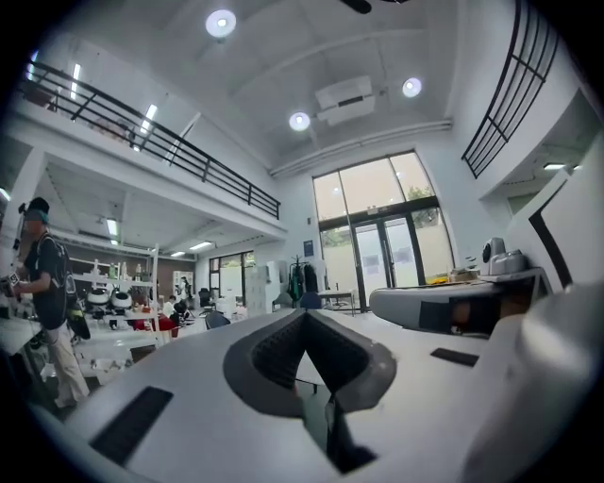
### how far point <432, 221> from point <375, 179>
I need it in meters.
Roughly 2.1 m.

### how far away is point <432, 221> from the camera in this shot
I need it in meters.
Roughly 3.1 m.

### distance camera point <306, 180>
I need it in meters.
Roughly 4.7 m.

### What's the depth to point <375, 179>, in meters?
Roughly 4.0 m.

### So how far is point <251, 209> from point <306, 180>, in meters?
Roughly 2.4 m.

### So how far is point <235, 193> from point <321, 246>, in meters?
Roughly 2.7 m.

